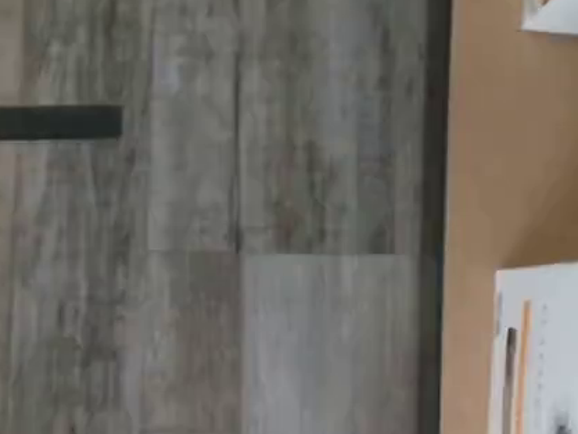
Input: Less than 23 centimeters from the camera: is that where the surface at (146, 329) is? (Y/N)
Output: N
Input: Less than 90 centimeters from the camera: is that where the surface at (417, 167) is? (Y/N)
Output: Y
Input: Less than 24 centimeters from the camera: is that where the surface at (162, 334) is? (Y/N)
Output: N
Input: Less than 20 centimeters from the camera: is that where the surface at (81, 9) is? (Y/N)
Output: N
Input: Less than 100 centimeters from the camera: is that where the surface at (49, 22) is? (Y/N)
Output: Y
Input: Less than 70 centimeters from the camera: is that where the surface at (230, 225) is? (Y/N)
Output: Y
